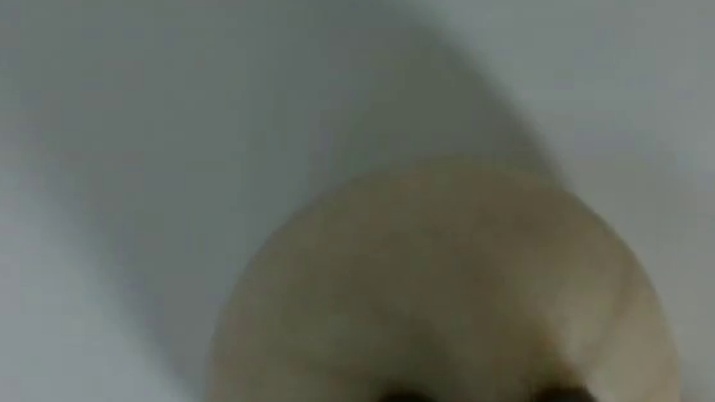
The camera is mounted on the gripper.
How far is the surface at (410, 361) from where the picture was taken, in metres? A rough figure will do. 0.12 metres
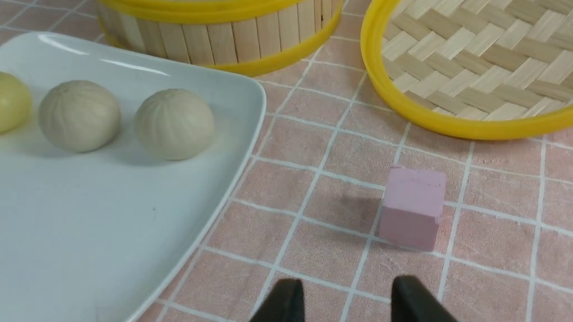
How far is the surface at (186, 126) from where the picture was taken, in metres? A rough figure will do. 0.34 metres
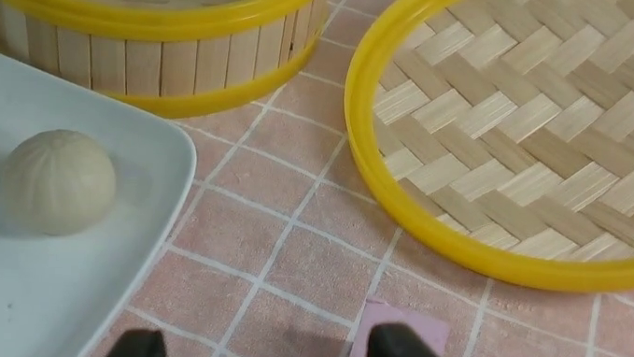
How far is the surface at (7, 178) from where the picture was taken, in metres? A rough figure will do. 0.37 metres
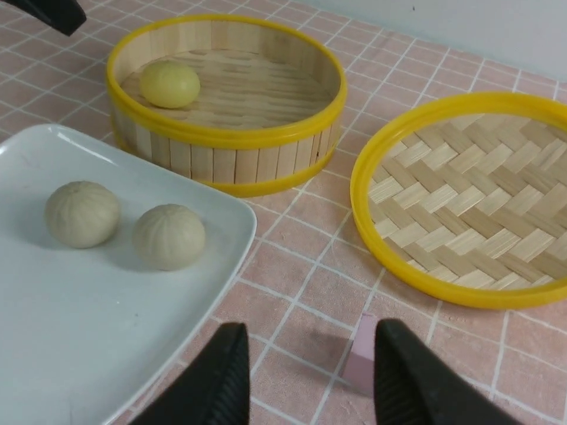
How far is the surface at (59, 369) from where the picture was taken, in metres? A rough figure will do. 0.33 metres
